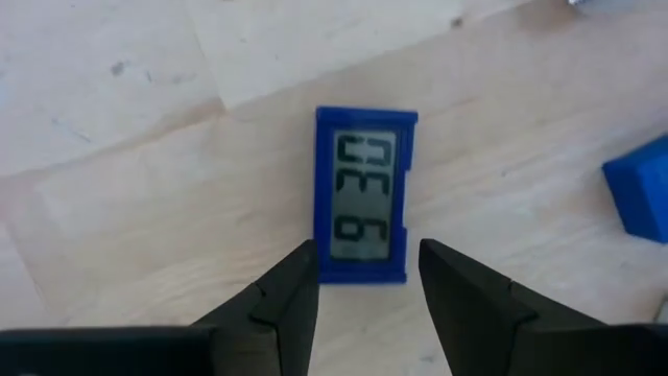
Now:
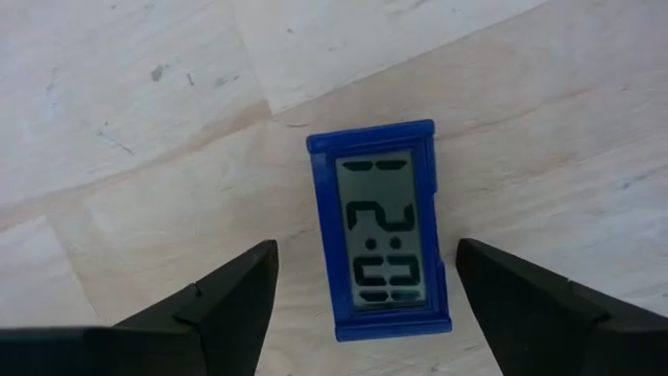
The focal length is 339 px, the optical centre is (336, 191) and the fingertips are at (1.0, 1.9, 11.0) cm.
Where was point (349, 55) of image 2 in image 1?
[293, 63]
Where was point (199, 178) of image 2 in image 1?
[156, 166]
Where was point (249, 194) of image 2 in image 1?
[204, 181]
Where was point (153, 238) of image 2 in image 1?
[107, 221]
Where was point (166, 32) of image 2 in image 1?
[127, 34]
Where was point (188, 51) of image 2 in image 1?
[147, 51]
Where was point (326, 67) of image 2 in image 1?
[273, 72]
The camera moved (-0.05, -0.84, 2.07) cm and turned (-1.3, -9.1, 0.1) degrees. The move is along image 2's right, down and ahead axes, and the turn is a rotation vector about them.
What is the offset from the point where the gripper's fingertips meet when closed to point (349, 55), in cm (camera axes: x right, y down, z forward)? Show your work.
Same point in image 1: (293, 63)
Lens distortion: small
With the camera's turn undone = (293, 63) rotated by (1.3, 9.1, -0.1) degrees = (347, 55)
Parallax in x = 347 - 349 = -2 px, too small to triangulate
Depth by eye: about 10.3 cm
Right of the camera = (x - centre x) * depth / focal length = (349 - 336) * 10.3 / 339 = 0.4 cm
Down from the camera = (y - centre y) * depth / focal length = (55 - 191) * 10.3 / 339 = -4.1 cm
From the fingertips = (right, down, depth) - fingertips = (0.4, -4.1, 10.3) - (1.0, 1.9, 11.0) = (-0.6, -6.0, -0.7) cm
If I closed now, would that point be between the fingertips? no
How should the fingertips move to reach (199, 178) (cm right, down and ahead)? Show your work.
Same point in image 1: (156, 166)
Lens distortion: small, but the point shifts too little to triangulate reliably
Depth by eye: about 11.6 cm
Right of the camera = (x - centre x) * depth / focal length = (199 - 336) * 11.6 / 339 = -4.7 cm
Down from the camera = (y - centre y) * depth / focal length = (178 - 191) * 11.6 / 339 = -0.4 cm
From the fingertips = (right, down, depth) - fingertips = (-4.7, -0.4, 11.6) - (1.0, 1.9, 11.0) = (-5.7, -2.3, 0.6) cm
If I closed now, would that point be between the fingertips? no
